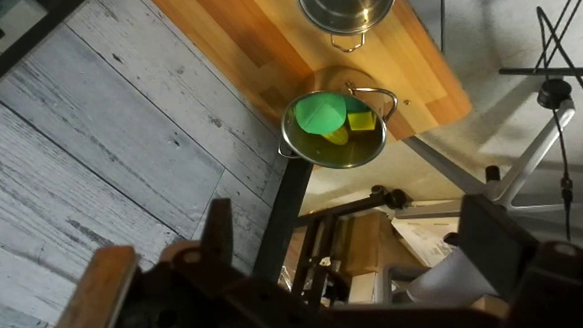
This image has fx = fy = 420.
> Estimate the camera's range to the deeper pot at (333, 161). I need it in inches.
Its depth is about 21.3 inches.
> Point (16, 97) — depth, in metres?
0.352 metres or so.
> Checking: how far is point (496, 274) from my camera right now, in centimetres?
Roughly 14.3 centimetres from the viewpoint.
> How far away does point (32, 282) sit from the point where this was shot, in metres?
Depth: 0.325 metres.
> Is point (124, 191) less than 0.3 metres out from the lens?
No
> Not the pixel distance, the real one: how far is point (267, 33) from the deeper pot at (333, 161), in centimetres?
About 17.8 centimetres apart.
